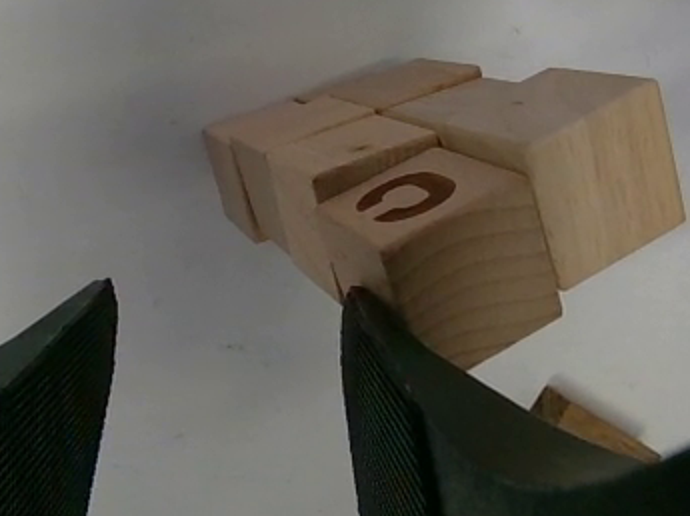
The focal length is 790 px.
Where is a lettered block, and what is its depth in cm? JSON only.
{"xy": [323, 167], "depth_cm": 15.7}
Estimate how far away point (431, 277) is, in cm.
13.0
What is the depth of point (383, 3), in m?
0.245
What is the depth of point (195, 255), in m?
0.245
